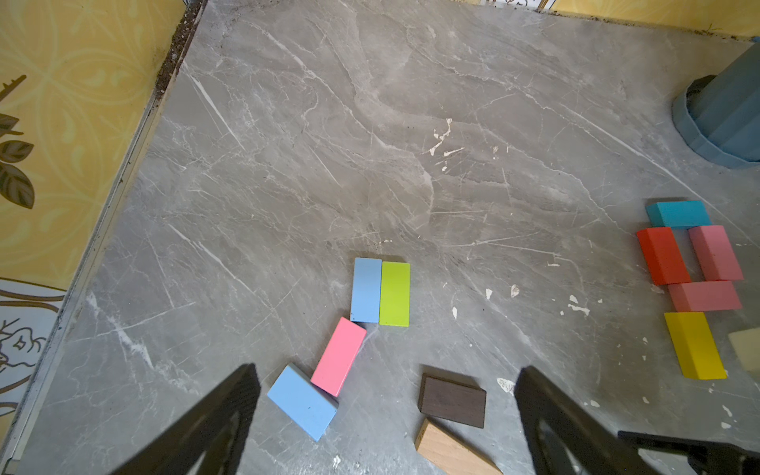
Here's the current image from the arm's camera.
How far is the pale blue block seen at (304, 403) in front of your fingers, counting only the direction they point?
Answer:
3.4 in.
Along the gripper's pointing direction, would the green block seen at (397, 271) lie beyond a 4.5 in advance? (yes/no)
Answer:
Yes.
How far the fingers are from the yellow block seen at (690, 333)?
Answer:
14.6 in.
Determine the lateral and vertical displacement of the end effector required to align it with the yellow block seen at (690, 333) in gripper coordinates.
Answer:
Right by 12.6 in, down by 5.0 in.
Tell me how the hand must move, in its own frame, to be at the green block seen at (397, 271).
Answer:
Right by 0.6 in, down by 2.9 in, forward by 6.6 in.
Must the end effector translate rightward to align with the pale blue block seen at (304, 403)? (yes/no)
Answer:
No.
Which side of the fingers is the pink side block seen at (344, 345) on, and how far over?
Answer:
Left by 1.4 in.
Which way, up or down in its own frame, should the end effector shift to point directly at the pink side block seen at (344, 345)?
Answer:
Down.
